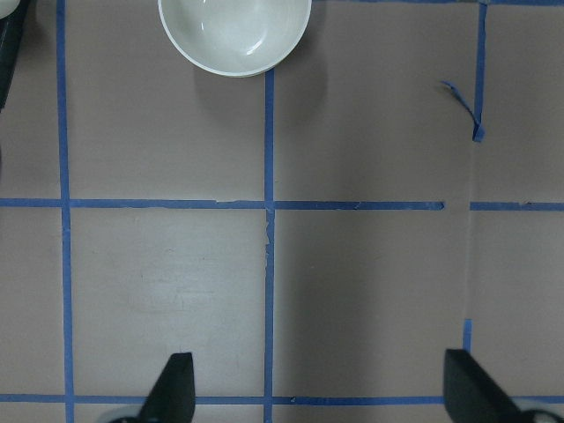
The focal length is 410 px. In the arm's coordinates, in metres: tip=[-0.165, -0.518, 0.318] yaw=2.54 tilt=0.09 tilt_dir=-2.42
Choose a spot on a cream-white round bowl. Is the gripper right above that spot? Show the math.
Cream-white round bowl: at (230, 37)
Spot straight below the gripper: (291, 254)
Error right in the image ≈ -0.064 m
Error up in the image ≈ 0.251 m
Image right, in the arm's axes = (cos(yaw), sin(yaw)) = (cos(2.54), sin(2.54)) = (-0.824, 0.566)
Image up, in the arm's axes = (-sin(yaw), cos(yaw)) = (-0.566, -0.824)
Move = error right × image right + error up × image up = -0.064 × (-0.824, 0.566) + 0.251 × (-0.566, -0.824) = (-0.089, -0.243) m
Goal = tip + move = (-0.165, -0.518) + (-0.089, -0.243) = (-0.254, -0.761) m
Distance to move = √((-0.089)² + (-0.243)²) = 0.259 m
Lined up (within 0.02 m)? 0.259 ≥ 0.02, so no
